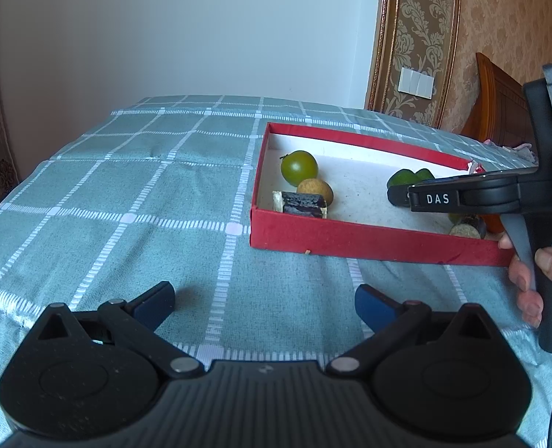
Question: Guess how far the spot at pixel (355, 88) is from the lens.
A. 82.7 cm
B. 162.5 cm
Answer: A. 82.7 cm

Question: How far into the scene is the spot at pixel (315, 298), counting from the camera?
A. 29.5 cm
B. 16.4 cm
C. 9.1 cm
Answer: B. 16.4 cm

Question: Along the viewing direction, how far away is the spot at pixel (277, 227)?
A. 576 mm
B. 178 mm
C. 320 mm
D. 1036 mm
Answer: B. 178 mm

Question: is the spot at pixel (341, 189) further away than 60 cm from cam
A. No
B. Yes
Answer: A. No

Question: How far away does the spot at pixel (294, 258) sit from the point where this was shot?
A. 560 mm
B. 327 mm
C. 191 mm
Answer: C. 191 mm

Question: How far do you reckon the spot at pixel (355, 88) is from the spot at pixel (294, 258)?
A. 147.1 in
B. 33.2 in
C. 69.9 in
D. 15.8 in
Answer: B. 33.2 in

